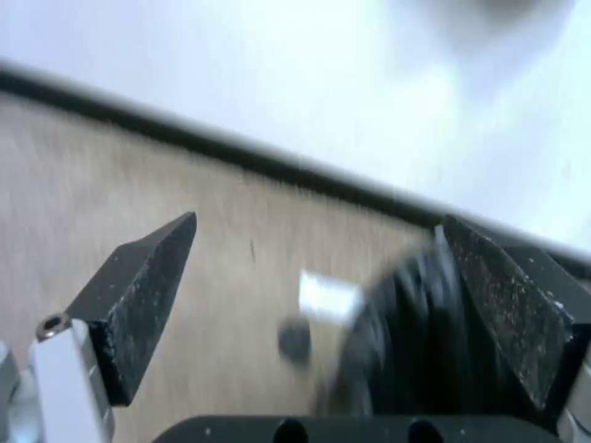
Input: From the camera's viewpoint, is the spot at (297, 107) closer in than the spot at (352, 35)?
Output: no
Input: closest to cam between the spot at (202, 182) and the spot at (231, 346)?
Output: the spot at (231, 346)
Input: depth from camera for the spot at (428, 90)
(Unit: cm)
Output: 47.7 cm
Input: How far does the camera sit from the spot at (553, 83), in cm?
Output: 44.6 cm
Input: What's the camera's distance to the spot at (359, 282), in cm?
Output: 52.9 cm
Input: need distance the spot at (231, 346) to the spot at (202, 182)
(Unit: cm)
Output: 24.9 cm
